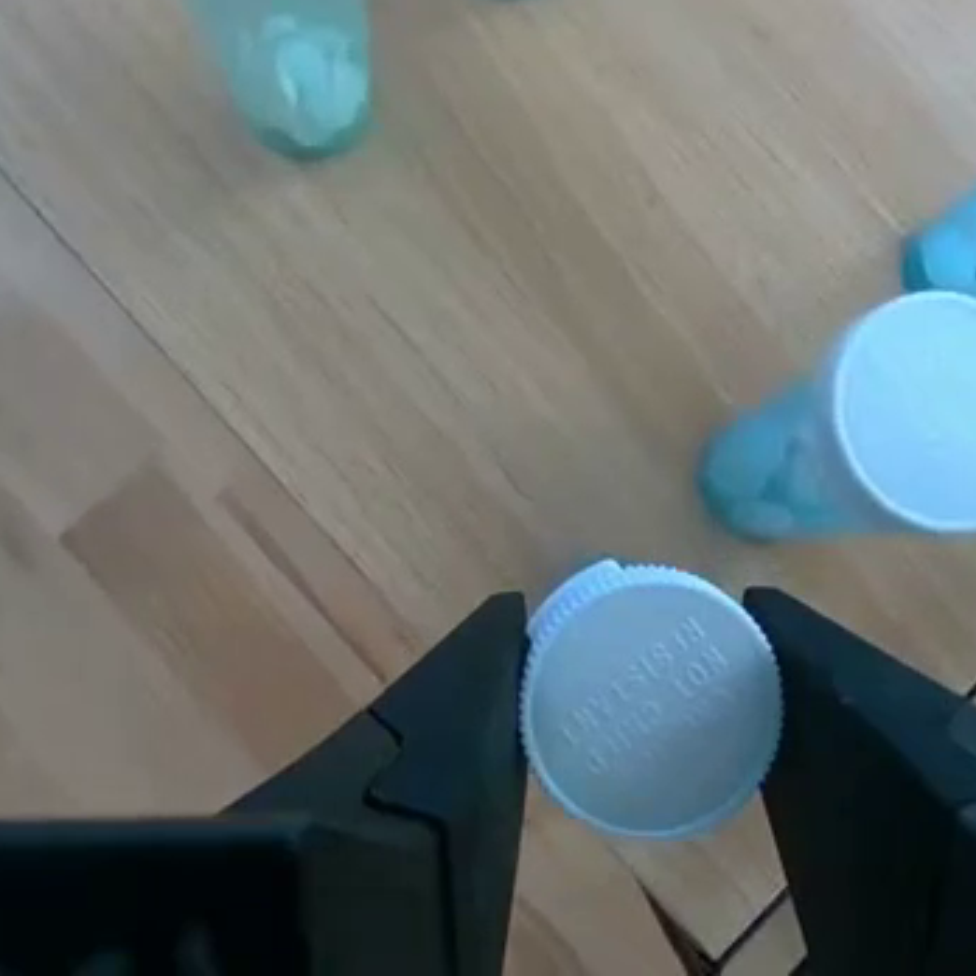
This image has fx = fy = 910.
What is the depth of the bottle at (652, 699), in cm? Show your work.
True size ~ 2.7 cm
Endpoints: (639, 838), (666, 567)
Apparent size = sqrt((666 - 639)**2 + (838 - 567)**2) = 272 px
Depth = focal length * true size / apparent size = 910 * 2.7 / 272 = 9.0 cm
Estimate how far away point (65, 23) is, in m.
0.153
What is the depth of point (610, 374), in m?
0.157
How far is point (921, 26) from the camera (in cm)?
17.2
